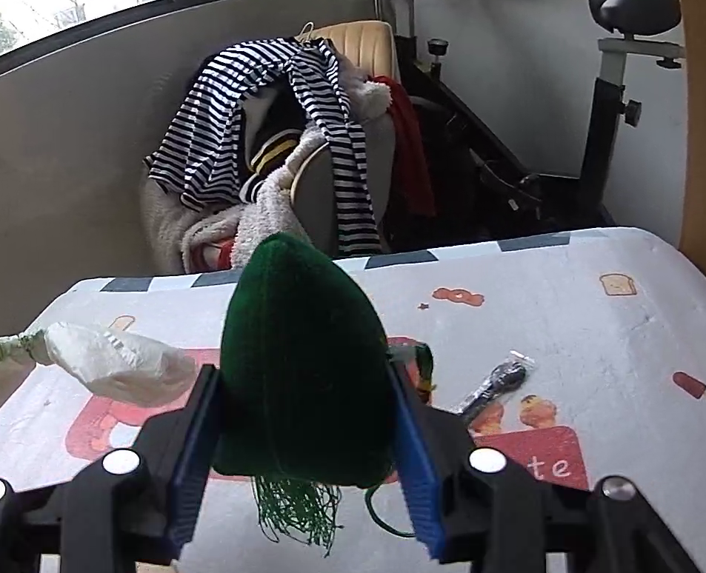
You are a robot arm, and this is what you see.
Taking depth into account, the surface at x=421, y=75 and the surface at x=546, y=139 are 15.9 in apart.
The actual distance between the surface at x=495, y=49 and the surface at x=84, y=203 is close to 48.5 in.
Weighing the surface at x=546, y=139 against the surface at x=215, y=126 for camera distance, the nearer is the surface at x=215, y=126.
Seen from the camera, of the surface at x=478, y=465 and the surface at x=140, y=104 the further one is the surface at x=140, y=104.
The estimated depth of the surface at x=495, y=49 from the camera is 45.4 in.
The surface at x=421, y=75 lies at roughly 42.9 in from the camera.
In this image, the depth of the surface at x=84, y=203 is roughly 40.9 in.
